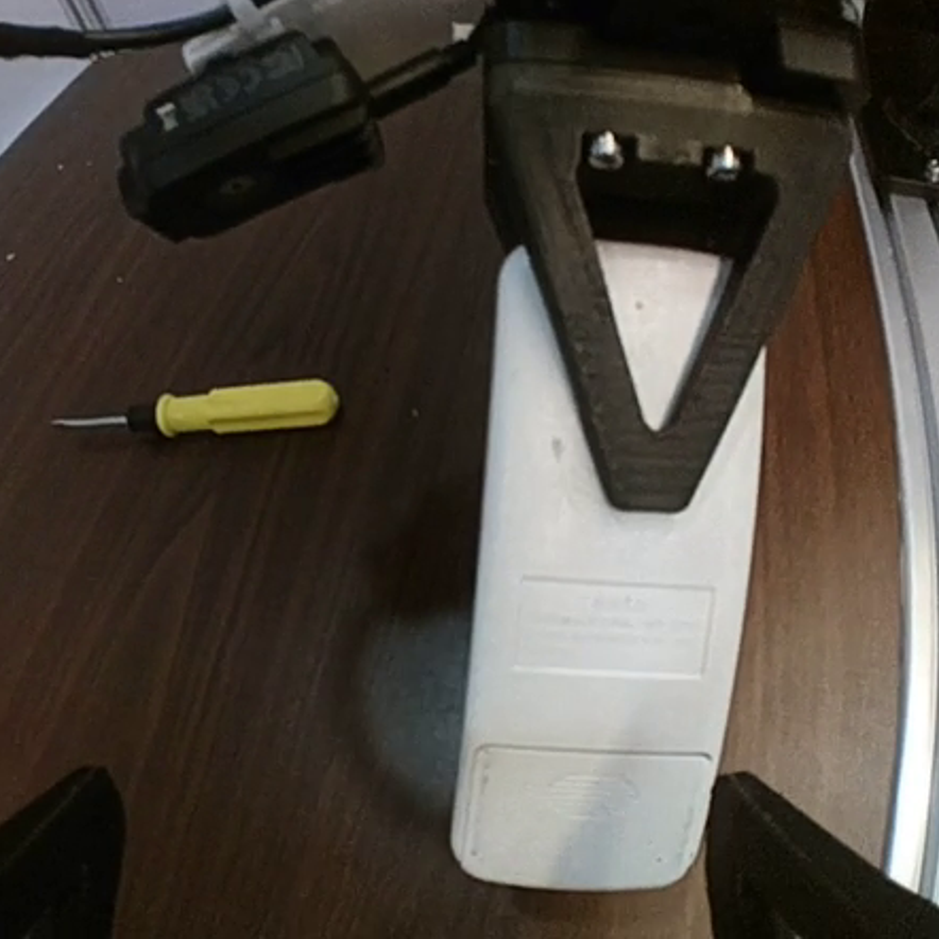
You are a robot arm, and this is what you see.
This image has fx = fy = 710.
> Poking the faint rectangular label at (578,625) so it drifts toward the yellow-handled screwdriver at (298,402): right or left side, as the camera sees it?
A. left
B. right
B. right
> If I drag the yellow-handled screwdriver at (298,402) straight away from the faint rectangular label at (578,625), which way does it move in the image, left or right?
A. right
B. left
B. left
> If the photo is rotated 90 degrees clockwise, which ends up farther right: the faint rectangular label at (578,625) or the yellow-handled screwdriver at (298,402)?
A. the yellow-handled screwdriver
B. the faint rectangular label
A. the yellow-handled screwdriver
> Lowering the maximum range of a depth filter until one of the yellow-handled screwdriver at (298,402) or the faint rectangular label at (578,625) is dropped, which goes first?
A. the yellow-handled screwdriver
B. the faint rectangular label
A. the yellow-handled screwdriver
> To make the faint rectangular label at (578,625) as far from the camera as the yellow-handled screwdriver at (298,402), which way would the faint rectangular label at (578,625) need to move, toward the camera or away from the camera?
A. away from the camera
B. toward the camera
A. away from the camera
